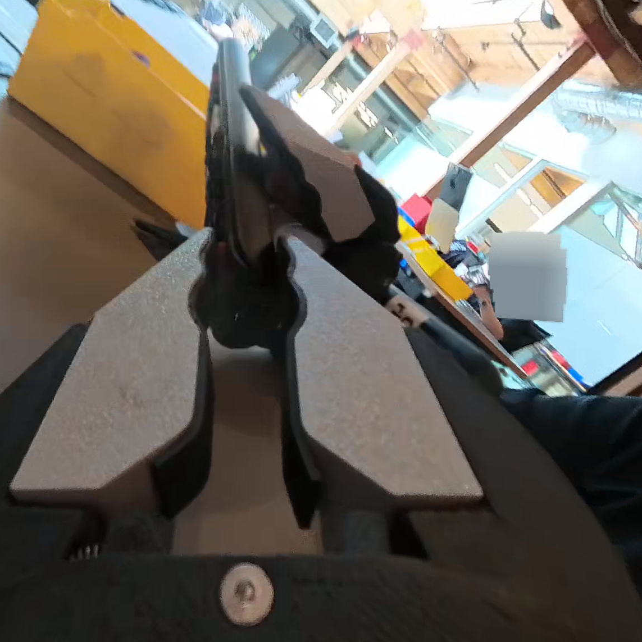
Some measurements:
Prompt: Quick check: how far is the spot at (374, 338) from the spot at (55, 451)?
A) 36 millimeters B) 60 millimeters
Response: B)

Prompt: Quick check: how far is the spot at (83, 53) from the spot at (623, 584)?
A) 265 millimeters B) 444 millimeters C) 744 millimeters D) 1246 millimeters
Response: B)

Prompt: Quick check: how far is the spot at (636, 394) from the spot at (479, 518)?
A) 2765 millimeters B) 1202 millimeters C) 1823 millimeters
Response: B)

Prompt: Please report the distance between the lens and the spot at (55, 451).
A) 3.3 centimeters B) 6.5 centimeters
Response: B)

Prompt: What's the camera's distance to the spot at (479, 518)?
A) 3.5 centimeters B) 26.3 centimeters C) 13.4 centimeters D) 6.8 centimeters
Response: D)

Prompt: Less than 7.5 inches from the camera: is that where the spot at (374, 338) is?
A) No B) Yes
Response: B)

